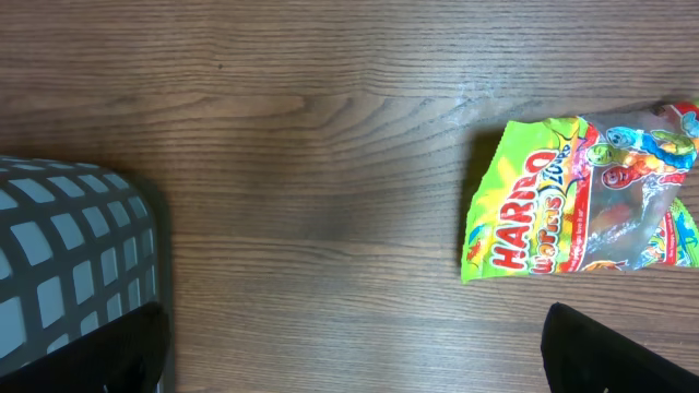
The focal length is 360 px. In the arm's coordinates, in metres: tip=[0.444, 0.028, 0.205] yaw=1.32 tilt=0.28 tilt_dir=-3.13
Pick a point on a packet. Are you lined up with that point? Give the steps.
Packet: pixel (585, 174)
Going straight down, the gripper lands at: (368, 192)
Offset right in the image ≈ 0.160 m
Offset up in the image ≈ 0.023 m
Image right, in the arm's axes = (cos(yaw), sin(yaw)) = (cos(1.32), sin(1.32)) = (0.248, 0.969)
Image up, in the arm's axes = (-sin(yaw), cos(yaw)) = (-0.969, 0.248)
Move = offset right × image right + offset up × image up = 0.160 × (0.248, 0.969) + 0.023 × (-0.969, 0.248) = (0.017, 0.161) m
New position = tip + move = (0.444, 0.028) + (0.017, 0.161) = (0.461, 0.189) m
Length of the move = √(0.017² + 0.161²) = 0.162 m
Lined up (within 0.02 m)? 0.162 ≥ 0.02, so no
